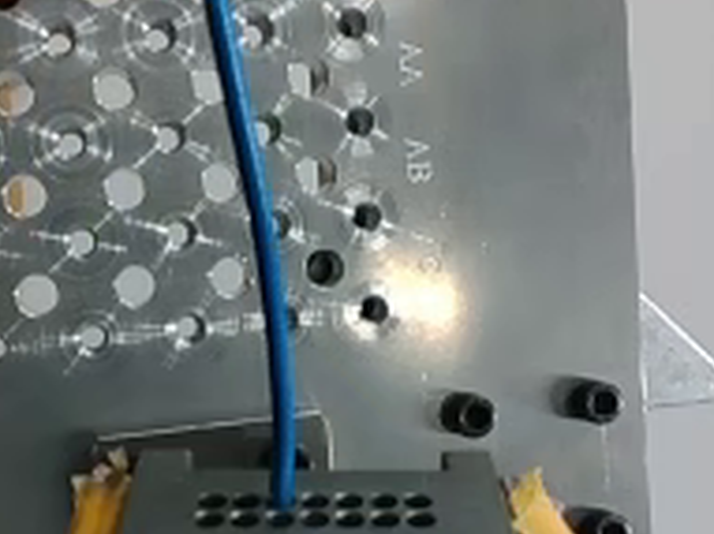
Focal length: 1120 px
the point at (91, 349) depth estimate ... 22.8 centimeters.
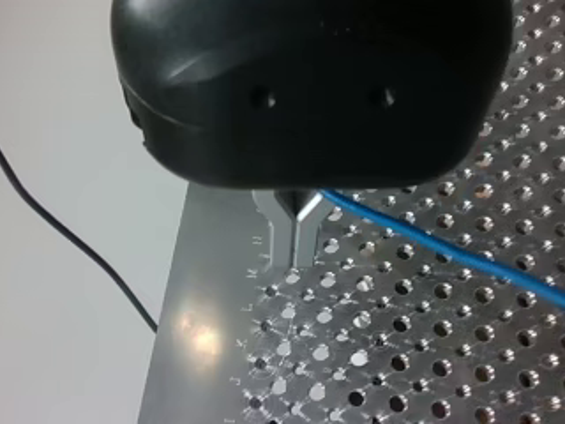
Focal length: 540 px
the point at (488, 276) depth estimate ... 28.8 centimeters.
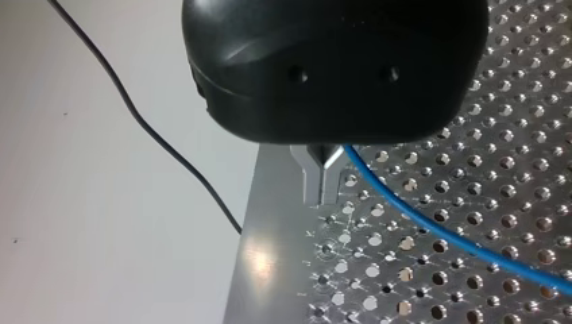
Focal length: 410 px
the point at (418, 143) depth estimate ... 28.9 centimeters.
